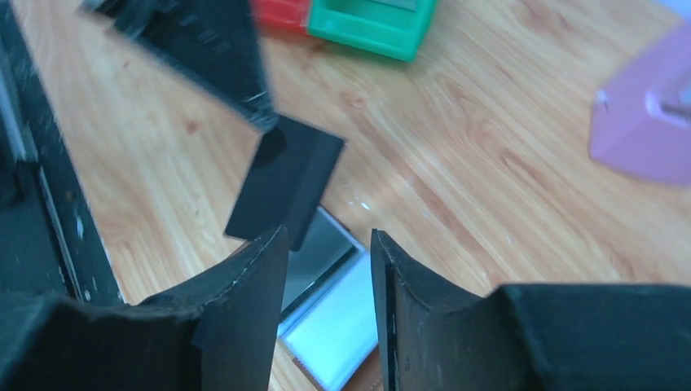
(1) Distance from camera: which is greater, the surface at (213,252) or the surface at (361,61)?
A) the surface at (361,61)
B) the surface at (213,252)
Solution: A
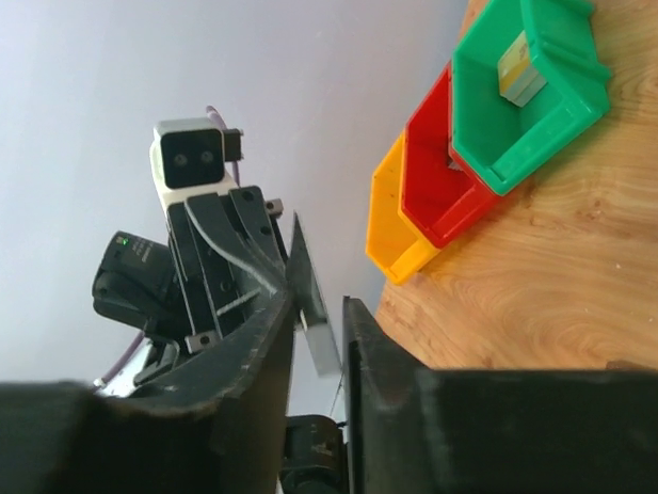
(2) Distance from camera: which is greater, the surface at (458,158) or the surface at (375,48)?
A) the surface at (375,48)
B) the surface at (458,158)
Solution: A
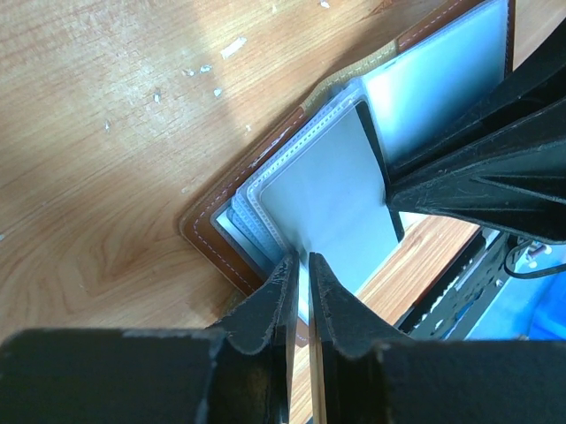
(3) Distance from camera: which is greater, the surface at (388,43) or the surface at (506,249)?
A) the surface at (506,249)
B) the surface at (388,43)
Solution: A
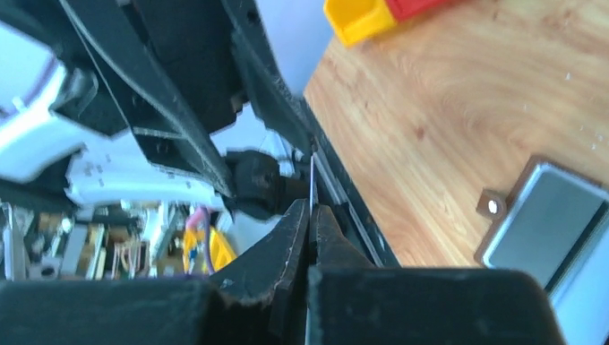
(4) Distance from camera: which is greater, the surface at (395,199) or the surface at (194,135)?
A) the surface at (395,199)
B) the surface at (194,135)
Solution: A
